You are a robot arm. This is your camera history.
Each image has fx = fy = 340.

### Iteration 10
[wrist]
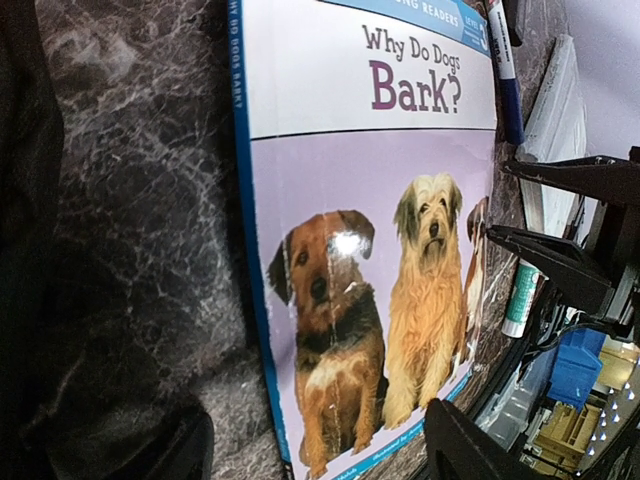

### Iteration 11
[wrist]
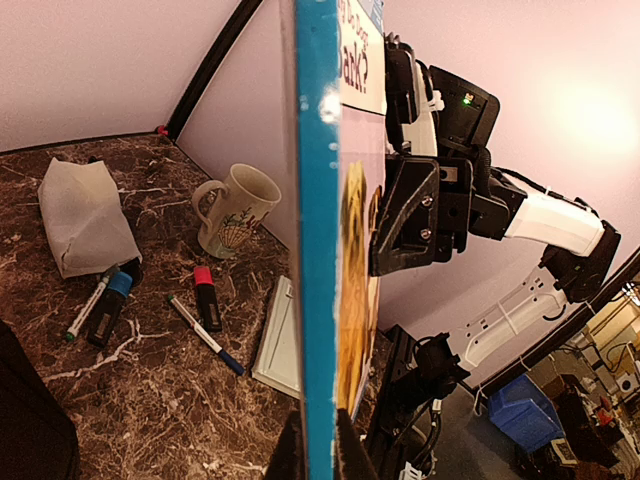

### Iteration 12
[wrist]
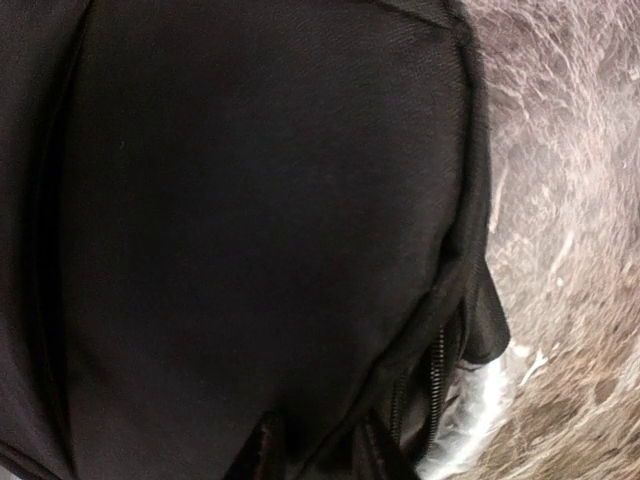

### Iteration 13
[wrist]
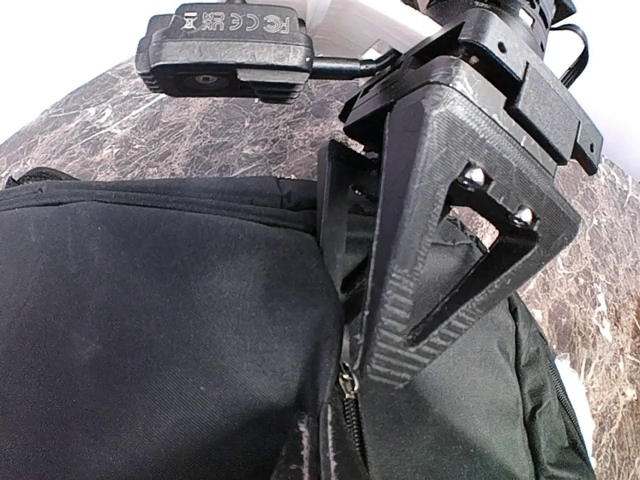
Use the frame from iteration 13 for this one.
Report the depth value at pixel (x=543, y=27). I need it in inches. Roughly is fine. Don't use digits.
four inches
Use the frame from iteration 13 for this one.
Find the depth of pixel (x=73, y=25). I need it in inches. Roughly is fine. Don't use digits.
twelve inches
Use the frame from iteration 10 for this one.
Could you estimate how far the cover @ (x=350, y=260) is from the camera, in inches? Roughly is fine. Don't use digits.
four inches
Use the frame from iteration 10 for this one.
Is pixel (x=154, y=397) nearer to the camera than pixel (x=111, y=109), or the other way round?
pixel (x=111, y=109)
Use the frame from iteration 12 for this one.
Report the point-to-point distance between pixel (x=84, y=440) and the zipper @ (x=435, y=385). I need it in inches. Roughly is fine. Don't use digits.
seven inches
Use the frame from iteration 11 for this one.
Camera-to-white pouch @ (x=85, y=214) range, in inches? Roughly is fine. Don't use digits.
fifteen inches
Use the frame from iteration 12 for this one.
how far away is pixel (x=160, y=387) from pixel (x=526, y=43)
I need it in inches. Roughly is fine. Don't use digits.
seven inches
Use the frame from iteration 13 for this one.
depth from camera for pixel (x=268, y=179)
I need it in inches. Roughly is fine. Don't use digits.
seven inches
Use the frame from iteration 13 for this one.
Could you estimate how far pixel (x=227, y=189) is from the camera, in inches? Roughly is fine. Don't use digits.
six inches
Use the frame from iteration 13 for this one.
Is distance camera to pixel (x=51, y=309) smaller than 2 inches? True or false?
false
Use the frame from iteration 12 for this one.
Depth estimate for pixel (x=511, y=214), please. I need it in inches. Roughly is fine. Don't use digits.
four inches
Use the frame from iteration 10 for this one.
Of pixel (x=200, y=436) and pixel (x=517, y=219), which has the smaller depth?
pixel (x=200, y=436)
